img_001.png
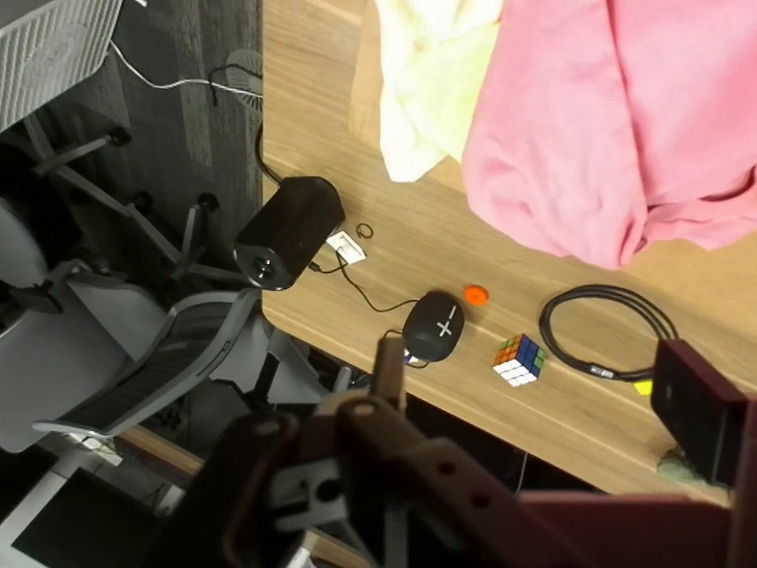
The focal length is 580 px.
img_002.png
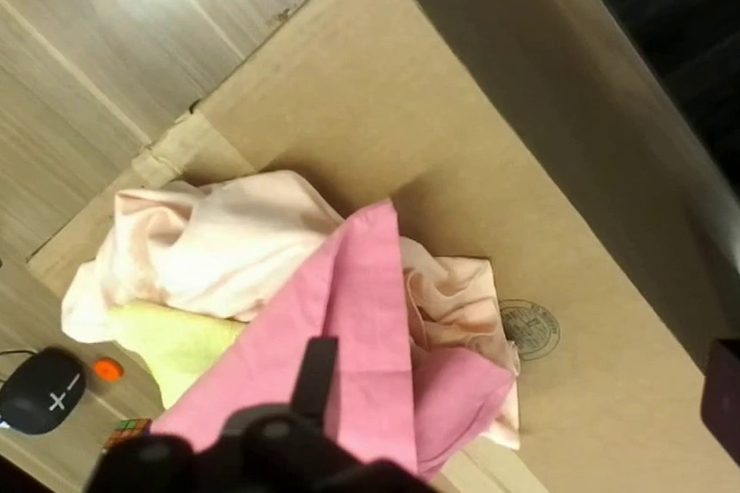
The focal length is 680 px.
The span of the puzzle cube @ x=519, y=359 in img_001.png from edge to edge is 8 centimetres.
